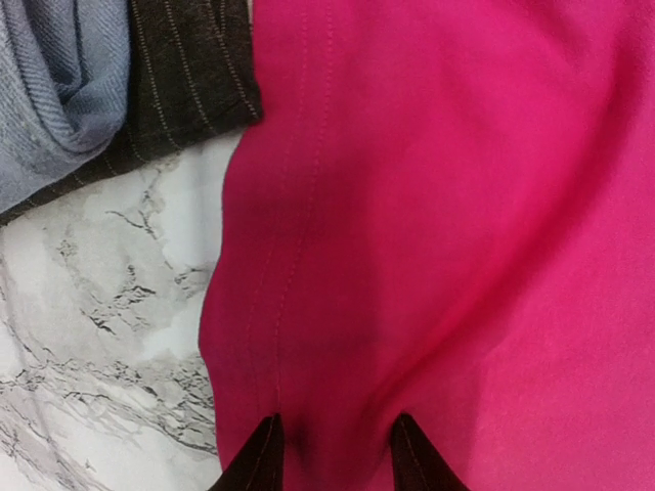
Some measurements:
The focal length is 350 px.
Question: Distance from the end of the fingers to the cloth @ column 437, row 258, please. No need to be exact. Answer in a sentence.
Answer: The fingertips are 6 cm from the cloth @ column 437, row 258.

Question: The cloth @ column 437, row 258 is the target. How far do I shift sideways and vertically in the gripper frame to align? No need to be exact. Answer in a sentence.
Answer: The alignment correction needed for the cloth @ column 437, row 258 in the tool frame is 3 cm right and 5 cm up.

